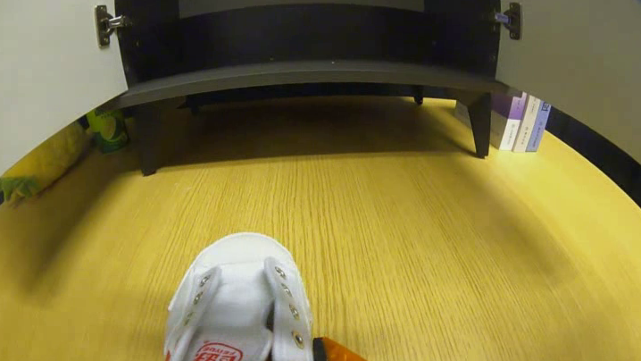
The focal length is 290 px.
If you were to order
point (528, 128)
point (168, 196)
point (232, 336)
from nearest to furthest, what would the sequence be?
1. point (232, 336)
2. point (168, 196)
3. point (528, 128)

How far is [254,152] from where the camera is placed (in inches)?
15.17

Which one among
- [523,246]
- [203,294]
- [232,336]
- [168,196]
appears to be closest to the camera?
[232,336]

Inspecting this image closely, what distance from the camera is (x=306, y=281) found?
202 millimetres

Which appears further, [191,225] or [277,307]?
[191,225]

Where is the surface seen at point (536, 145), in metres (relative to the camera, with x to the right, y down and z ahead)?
(0.363, -0.079, 0.382)

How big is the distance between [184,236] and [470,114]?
377mm

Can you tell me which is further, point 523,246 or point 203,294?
point 523,246

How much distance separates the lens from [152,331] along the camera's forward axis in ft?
0.50

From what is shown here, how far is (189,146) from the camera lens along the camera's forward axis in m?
0.41

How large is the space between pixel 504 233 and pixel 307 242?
19.6 centimetres

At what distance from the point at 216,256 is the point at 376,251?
0.418ft

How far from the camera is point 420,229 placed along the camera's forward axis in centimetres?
25.1

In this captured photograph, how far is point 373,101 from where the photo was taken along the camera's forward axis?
1.894ft

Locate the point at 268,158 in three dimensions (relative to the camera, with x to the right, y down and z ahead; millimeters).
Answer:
(-67, -34, 370)

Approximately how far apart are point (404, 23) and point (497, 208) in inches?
18.30

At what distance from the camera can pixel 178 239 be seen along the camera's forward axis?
0.786ft

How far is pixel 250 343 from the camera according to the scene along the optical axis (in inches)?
4.03

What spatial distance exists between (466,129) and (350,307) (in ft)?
1.39

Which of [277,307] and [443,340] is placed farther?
[443,340]

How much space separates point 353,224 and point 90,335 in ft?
0.85

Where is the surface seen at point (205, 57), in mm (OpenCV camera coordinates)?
(-226, -292, 508)

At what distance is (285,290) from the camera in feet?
0.46
